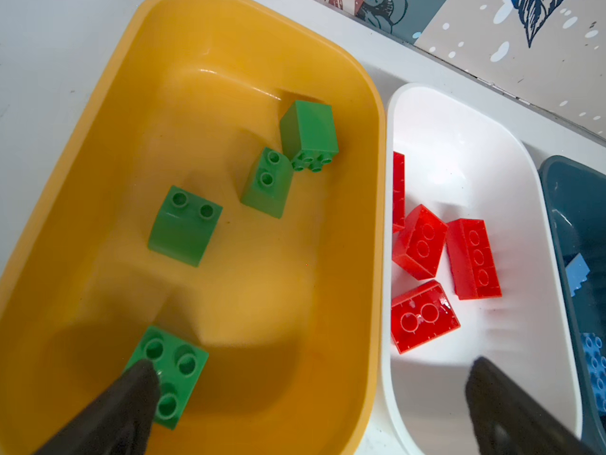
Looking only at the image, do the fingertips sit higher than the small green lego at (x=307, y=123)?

no

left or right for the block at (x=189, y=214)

left

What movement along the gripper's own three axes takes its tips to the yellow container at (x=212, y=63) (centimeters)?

7.1cm left; 5.8cm up; 19.7cm forward

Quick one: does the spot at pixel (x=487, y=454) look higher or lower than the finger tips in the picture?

lower

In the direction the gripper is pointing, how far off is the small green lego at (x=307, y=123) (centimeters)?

17.0cm

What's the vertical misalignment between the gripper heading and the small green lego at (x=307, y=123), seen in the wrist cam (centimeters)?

2.2cm up

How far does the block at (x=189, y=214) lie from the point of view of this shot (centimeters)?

18.4cm

